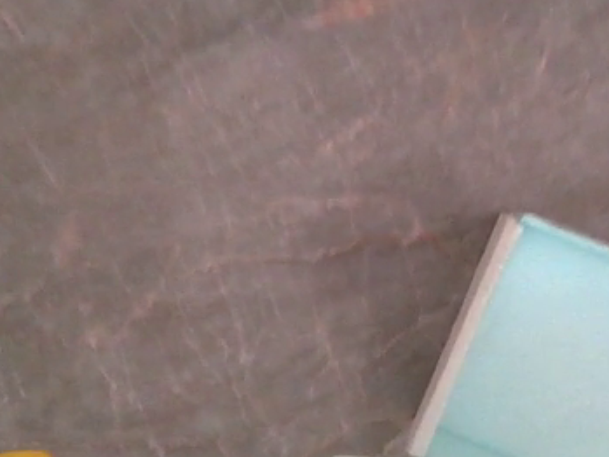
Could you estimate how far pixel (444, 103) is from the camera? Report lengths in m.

0.293m

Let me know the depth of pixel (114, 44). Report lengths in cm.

31.5cm

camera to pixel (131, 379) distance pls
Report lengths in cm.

32.2cm

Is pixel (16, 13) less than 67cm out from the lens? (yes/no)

yes

